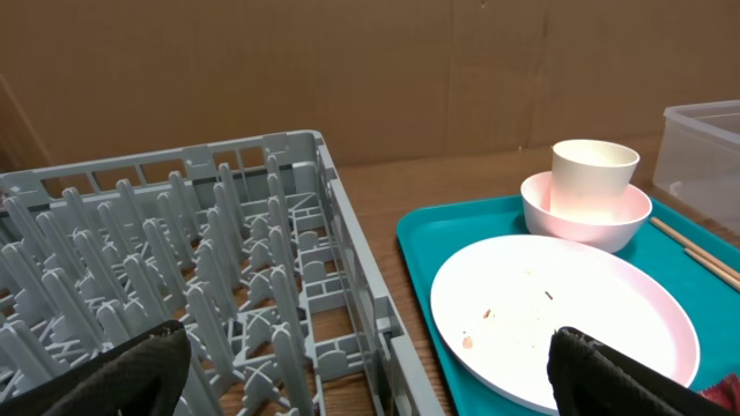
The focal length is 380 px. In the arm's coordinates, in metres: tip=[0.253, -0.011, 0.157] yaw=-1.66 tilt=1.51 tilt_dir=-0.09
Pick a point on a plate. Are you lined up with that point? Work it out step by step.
Plate: pixel (523, 284)
Spot straight below the gripper: below the picture
Gap right in the picture ≈ 0.127 m
Gap up in the picture ≈ 0.193 m
Picture right, in the arm's axes = (cos(yaw), sin(yaw)) = (cos(-1.66), sin(-1.66)) = (-0.089, -0.996)
Picture up, in the arm's axes = (-sin(yaw), cos(yaw)) = (0.996, -0.089)
Move = gap right × picture right + gap up × picture up = 0.127 × (-0.089, -0.996) + 0.193 × (0.996, -0.089) = (0.181, -0.144) m
New position = tip + move = (0.253, -0.011) + (0.181, -0.144) = (0.434, -0.155) m
Distance to move = √(0.181² + (-0.144)²) = 0.231 m
Lined up (within 0.02 m)? 0.231 ≥ 0.02, so no
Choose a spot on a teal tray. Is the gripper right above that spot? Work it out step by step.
Teal tray: pixel (437, 229)
Spot straight below the gripper: below the picture
Gap right in the picture ≈ 0.067 m
Gap up in the picture ≈ 0.299 m
Picture right, in the arm's axes = (cos(yaw), sin(yaw)) = (cos(-1.66), sin(-1.66)) = (-0.089, -0.996)
Picture up, in the arm's axes = (-sin(yaw), cos(yaw)) = (0.996, -0.089)
Move = gap right × picture right + gap up × picture up = 0.067 × (-0.089, -0.996) + 0.299 × (0.996, -0.089) = (0.292, -0.093) m
New position = tip + move = (0.253, -0.011) + (0.292, -0.093) = (0.545, -0.104) m
Distance to move = √(0.292² + (-0.093)²) = 0.306 m
Lined up (within 0.02 m)? 0.306 ≥ 0.02, so no
